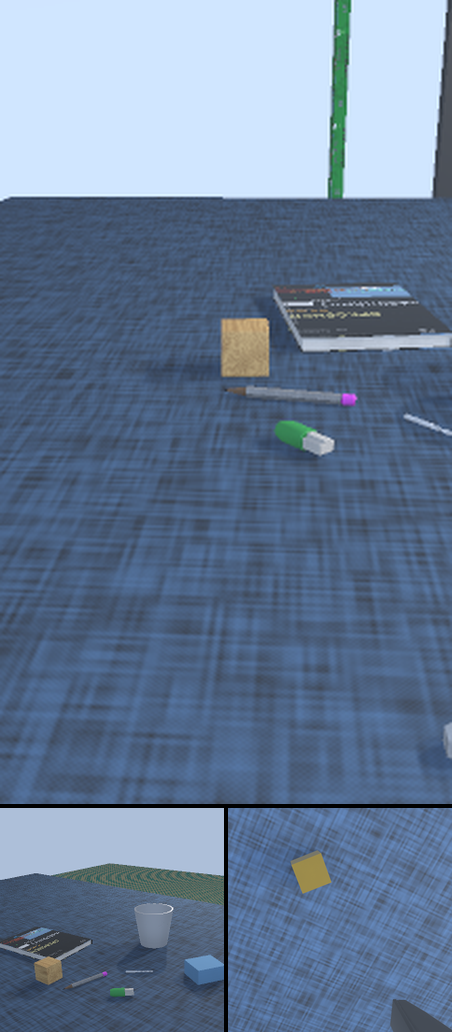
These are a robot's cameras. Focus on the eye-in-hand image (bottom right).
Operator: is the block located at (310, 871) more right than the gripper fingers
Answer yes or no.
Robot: yes
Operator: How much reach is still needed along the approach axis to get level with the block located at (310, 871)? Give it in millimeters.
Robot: about 278 mm
